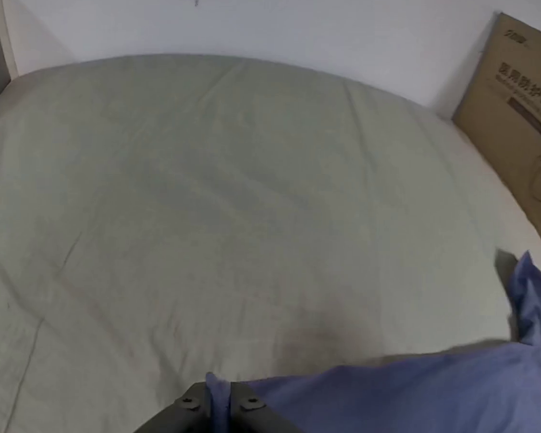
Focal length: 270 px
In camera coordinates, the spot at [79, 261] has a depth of 0.186 m.
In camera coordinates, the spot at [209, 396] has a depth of 0.083 m.
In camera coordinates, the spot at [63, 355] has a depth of 0.132 m.
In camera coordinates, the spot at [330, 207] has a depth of 0.298 m.
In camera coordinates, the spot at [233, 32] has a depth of 0.664 m.
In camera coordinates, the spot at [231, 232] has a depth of 0.241 m.
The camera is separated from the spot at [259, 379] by 0.159 m.
